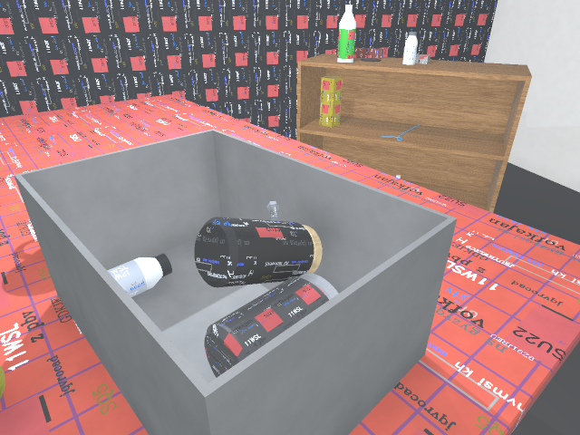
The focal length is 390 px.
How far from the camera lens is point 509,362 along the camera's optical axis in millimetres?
418

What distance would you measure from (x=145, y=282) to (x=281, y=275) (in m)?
0.19

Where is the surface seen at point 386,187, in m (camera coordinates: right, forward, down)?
(0.201, 0.815, -0.063)

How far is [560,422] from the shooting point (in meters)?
1.19

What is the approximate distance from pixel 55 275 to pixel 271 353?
1.162ft

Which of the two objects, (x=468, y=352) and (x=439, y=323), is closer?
(x=468, y=352)

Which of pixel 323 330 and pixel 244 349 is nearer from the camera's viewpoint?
pixel 323 330

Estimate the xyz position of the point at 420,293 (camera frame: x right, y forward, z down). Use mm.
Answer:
(117, 349, 67)

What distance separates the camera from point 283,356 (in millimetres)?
225

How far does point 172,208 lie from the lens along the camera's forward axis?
58.0 cm

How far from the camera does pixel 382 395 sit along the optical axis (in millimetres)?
377

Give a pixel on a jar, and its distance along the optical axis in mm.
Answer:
(255, 251), 371 mm

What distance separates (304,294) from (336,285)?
0.386 feet

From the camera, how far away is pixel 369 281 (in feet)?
0.88

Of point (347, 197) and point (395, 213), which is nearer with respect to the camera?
point (395, 213)

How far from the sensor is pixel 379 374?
349 millimetres

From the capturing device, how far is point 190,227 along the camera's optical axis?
0.61 meters

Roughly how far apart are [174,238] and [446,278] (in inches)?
15.83
